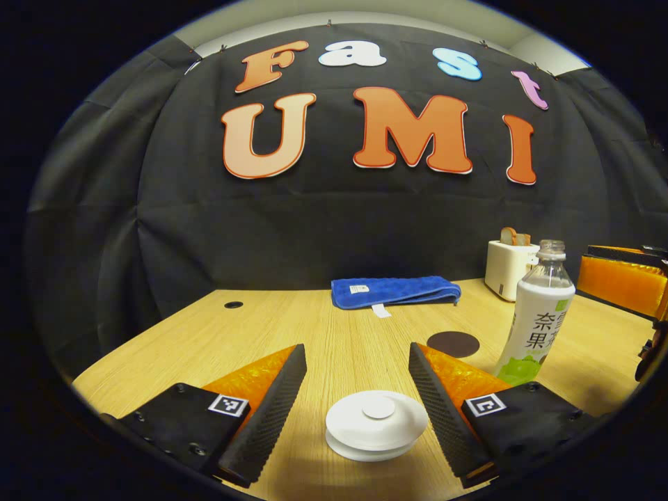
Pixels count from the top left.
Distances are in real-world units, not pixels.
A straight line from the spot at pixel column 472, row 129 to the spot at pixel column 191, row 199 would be 37.1 inches long.
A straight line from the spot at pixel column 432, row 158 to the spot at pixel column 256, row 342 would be 27.3 inches long.
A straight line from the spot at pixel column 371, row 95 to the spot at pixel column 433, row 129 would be 8.8 inches long.
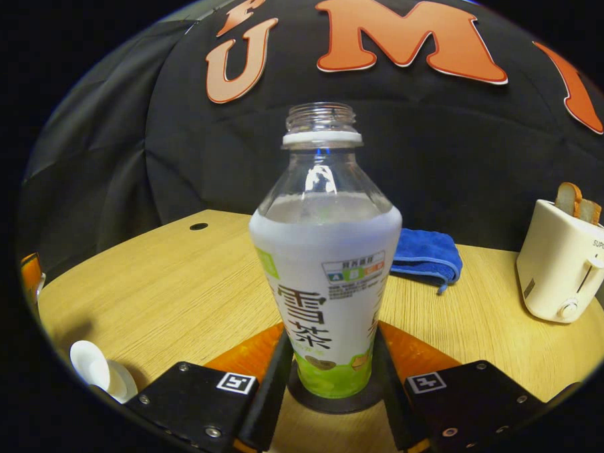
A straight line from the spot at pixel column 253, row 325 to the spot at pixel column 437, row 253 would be 10.4 inches long.
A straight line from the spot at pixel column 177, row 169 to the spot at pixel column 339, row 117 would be 30.5 inches long.
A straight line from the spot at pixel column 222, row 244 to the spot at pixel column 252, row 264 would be 4.9 inches long.
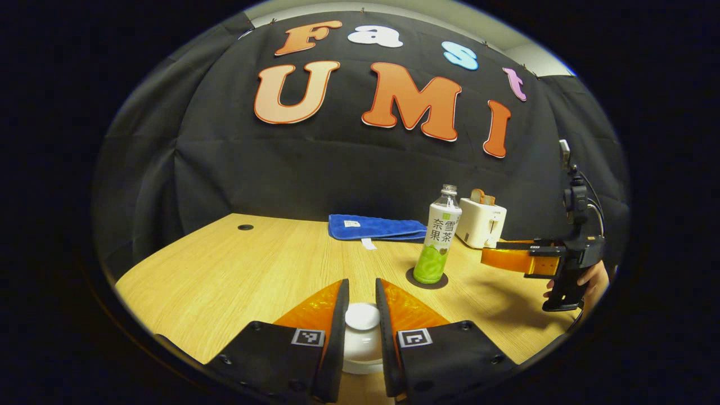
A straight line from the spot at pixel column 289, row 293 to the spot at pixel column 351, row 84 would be 27.8 inches long.
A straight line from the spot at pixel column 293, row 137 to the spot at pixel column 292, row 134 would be 0.5 inches long.
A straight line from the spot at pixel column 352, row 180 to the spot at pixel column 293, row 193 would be 8.8 inches long.
